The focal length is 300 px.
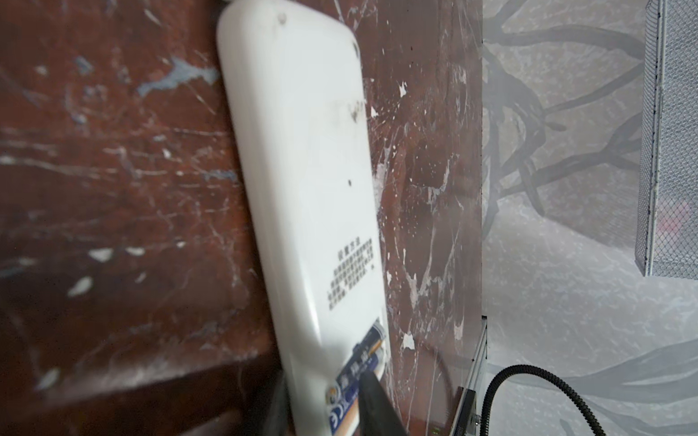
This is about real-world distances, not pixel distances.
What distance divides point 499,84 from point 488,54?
0.188ft

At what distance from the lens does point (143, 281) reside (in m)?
0.060

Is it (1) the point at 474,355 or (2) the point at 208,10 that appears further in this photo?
(1) the point at 474,355

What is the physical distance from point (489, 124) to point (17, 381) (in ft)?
2.150

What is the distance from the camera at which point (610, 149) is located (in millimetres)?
519

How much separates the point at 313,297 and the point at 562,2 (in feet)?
2.199

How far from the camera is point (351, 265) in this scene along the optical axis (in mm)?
101

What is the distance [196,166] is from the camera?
0.070 metres

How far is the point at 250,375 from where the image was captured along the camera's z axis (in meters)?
0.086

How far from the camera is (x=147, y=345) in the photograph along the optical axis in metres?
0.061

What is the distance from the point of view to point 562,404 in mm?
585

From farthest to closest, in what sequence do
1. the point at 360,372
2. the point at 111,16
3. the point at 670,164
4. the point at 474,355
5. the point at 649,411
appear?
the point at 649,411, the point at 474,355, the point at 670,164, the point at 360,372, the point at 111,16

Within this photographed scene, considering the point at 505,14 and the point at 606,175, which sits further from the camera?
the point at 505,14

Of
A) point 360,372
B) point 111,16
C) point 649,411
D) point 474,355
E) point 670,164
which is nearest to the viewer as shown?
point 111,16

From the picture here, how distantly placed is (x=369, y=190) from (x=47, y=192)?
0.288 feet

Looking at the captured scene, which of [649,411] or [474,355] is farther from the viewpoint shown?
[649,411]

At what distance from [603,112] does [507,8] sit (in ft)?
0.754

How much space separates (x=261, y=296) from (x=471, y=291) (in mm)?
436

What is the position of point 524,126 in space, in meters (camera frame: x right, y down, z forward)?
(0.307, -0.152, 0.567)

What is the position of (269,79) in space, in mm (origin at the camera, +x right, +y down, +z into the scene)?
(-19, -31, 71)

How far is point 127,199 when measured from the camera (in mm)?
57

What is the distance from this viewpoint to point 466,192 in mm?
417

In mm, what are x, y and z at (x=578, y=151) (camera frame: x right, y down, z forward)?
(376, -102, 537)
